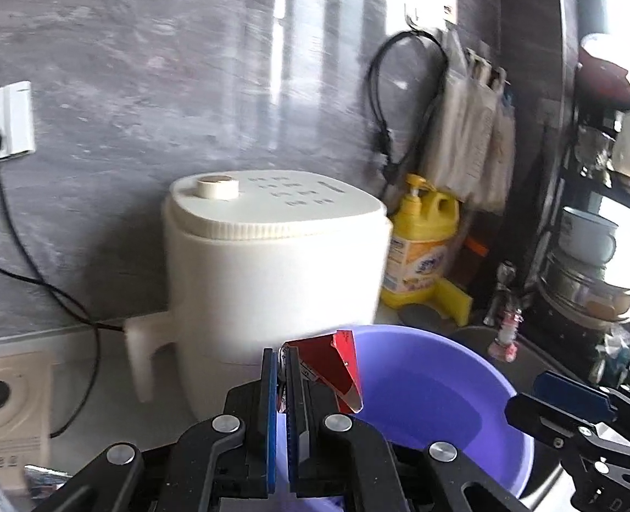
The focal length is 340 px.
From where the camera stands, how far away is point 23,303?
327mm

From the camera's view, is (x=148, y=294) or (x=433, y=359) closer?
(x=433, y=359)

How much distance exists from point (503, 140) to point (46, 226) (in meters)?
0.766

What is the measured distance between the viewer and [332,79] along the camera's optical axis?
443 millimetres

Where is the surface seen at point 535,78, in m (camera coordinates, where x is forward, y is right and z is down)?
(0.541, 0.491, -0.387)

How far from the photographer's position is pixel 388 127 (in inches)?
20.26

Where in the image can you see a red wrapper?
[333,369]

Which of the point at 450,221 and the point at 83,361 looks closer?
the point at 83,361

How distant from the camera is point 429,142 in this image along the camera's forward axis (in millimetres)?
545

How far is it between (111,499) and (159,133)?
398mm

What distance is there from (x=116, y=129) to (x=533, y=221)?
0.740 m

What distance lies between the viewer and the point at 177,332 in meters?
0.309

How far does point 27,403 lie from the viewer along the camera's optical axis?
266 millimetres

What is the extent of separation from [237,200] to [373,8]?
1.342 feet

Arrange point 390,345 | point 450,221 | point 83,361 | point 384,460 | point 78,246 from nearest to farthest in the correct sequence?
1. point 384,460
2. point 390,345
3. point 78,246
4. point 83,361
5. point 450,221

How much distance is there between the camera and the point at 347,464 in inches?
2.55

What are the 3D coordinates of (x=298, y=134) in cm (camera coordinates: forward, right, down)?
(45.5, -2.0, -17.1)

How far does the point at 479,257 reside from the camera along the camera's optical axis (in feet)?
2.209

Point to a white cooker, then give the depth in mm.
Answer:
(272, 273), 239 mm
